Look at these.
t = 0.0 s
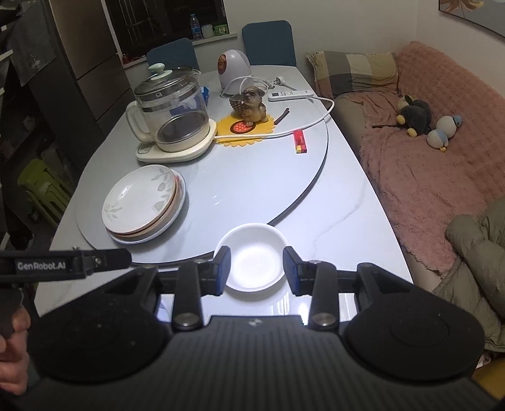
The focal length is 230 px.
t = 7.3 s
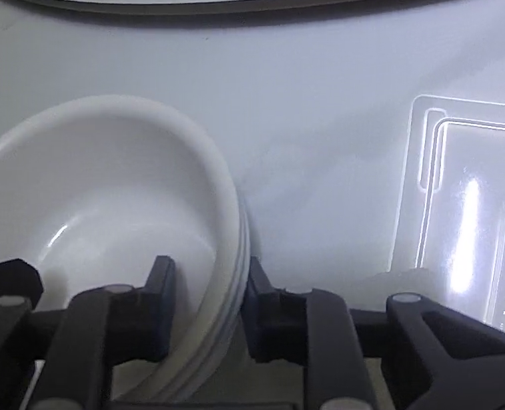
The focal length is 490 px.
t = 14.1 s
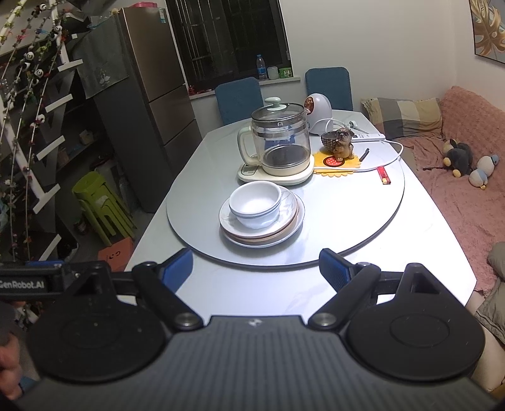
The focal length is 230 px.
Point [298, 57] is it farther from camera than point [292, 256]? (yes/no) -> Yes
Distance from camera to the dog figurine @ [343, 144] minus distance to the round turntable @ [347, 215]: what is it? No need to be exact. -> 16 cm
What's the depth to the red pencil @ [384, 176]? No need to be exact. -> 63 cm
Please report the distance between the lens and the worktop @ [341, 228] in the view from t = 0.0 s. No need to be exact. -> 41 cm
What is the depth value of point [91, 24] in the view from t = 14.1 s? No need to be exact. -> 105 cm
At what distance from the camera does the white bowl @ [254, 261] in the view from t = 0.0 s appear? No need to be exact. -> 39 cm
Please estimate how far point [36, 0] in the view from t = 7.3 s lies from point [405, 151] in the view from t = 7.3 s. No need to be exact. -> 22 cm
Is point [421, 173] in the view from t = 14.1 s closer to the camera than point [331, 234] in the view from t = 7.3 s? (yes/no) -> No
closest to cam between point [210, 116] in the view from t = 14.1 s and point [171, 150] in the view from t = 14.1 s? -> Point [171, 150] in the view from t = 14.1 s
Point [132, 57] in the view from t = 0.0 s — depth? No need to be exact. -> 155 cm
